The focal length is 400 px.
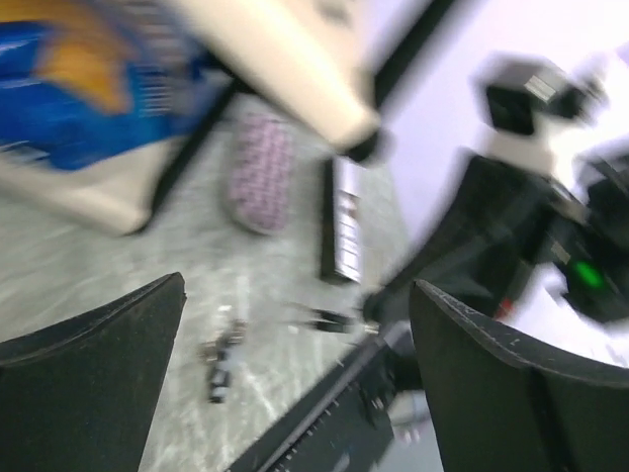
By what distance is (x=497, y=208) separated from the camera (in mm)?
232

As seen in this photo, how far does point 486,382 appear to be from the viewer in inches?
3.26

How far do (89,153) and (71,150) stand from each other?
14 millimetres

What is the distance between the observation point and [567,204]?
229 millimetres

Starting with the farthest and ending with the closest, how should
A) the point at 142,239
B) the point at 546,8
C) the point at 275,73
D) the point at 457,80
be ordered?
the point at 457,80 → the point at 546,8 → the point at 142,239 → the point at 275,73

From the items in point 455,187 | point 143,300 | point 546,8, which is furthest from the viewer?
point 546,8

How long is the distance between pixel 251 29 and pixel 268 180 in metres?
0.32

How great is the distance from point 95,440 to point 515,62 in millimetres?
268

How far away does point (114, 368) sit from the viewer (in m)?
0.10

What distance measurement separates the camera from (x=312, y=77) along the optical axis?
6.51 inches

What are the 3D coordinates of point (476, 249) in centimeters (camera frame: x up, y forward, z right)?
(-0.8, 23.1, 9.5)

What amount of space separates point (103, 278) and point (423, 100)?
0.68m

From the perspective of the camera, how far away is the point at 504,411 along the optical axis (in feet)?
0.25

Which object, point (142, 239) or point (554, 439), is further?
point (142, 239)

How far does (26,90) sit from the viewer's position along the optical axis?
181mm

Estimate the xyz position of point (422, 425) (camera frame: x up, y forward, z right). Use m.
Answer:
(-0.329, 0.684, 0.188)

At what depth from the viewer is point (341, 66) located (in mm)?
186

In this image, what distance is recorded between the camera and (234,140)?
45.3cm

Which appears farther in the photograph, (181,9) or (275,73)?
(275,73)

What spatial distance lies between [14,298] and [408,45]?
0.28 meters

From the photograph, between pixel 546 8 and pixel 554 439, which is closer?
pixel 554 439

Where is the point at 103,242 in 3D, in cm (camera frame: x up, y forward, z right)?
(-0.5, 30.9, -16.6)

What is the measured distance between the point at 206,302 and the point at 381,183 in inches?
19.25
